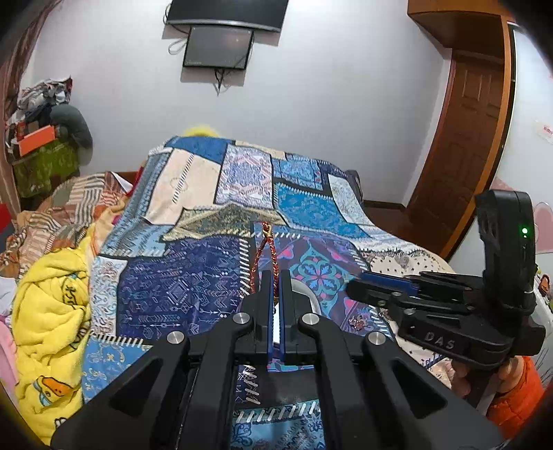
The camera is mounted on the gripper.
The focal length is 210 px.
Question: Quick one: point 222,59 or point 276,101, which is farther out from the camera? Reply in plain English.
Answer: It's point 276,101.

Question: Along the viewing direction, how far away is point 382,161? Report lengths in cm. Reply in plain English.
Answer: Estimated at 173.5 centimetres.

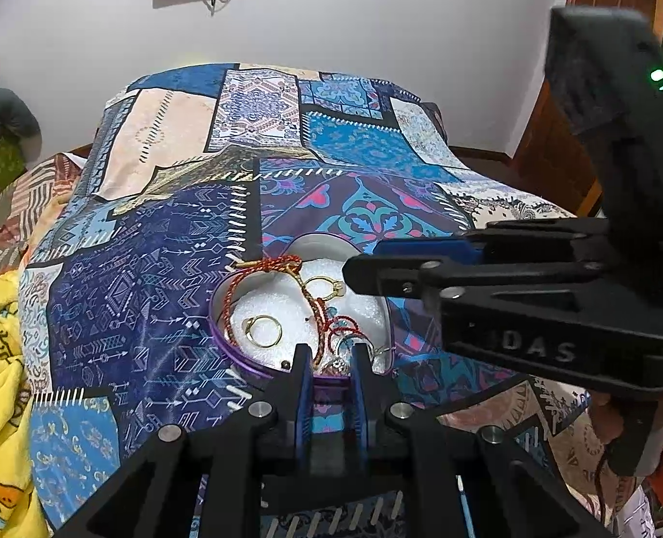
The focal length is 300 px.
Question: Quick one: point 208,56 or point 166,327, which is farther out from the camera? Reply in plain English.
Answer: It's point 208,56.

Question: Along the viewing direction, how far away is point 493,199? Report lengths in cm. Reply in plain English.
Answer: Estimated at 32.9 centimetres.

